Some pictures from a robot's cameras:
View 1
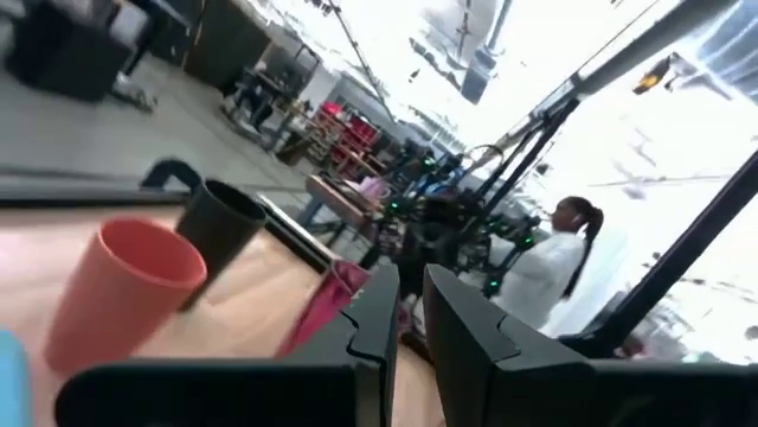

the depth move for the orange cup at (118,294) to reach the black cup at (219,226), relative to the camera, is farther
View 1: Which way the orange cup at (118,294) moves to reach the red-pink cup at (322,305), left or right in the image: right.
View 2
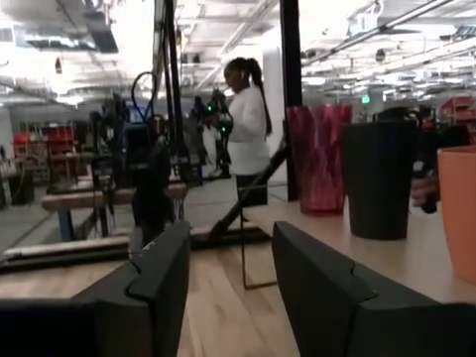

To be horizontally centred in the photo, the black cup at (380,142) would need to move left.
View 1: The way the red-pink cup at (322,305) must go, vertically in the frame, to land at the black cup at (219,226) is up.
